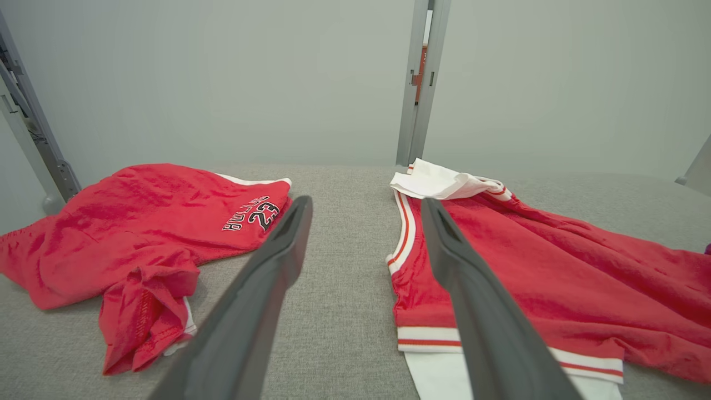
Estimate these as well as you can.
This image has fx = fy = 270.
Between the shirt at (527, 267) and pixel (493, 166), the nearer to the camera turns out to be the shirt at (527, 267).
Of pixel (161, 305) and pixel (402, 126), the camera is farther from pixel (402, 126).
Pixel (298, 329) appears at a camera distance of 0.207m.
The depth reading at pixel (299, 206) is 0.097m.
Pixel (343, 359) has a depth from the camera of 0.191m.
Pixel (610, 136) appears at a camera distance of 0.777m.
